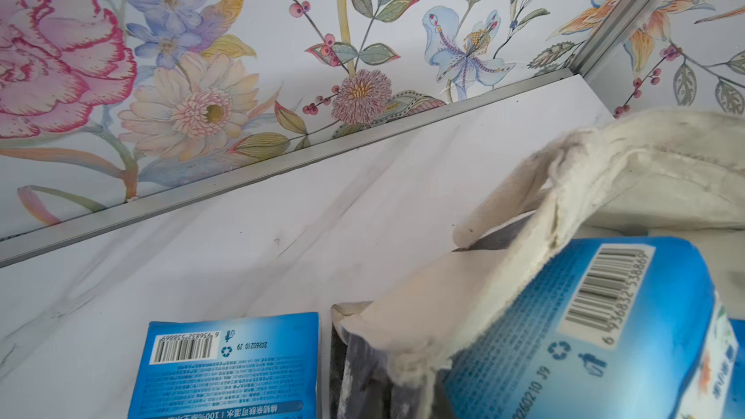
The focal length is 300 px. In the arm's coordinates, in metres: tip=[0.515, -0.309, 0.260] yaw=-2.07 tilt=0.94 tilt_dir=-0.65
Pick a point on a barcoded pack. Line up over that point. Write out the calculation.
Barcoded pack: at (586, 347)
Spot straight below the gripper: (406, 385)
Gap right in the image: about 0.060 m
Gap up in the image: about 0.010 m
Image right, in the arm's axes = (cos(yaw), sin(yaw)) = (cos(-2.07), sin(-2.07)) = (-0.479, -0.878)
Image up, in the arm's axes = (-sin(yaw), cos(yaw)) = (0.878, -0.479)
Move = gap right * image right + gap up * image up = 0.060 * (-0.479, -0.878) + 0.010 * (0.878, -0.479) = (-0.020, -0.057) m
New position = tip + move = (0.515, -0.309) + (-0.020, -0.057) = (0.495, -0.366) m
Distance to move = sqrt((-0.020)^2 + (-0.057)^2) = 0.060 m
Lined up to begin with (within 0.02 m)? 0.060 >= 0.02, so no
